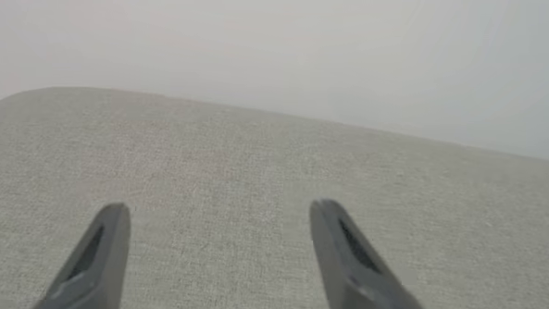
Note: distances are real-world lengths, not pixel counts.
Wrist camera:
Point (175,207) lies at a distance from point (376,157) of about 17.6 centimeters.
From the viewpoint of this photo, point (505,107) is 58.8 centimeters away.
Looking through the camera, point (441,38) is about 54.3 centimeters away.
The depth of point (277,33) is 52.8 centimeters.
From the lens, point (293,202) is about 31.7 centimeters away.
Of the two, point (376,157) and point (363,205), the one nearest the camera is point (363,205).
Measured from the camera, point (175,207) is 29.6 centimeters away.
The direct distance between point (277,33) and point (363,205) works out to 27.6 centimeters.
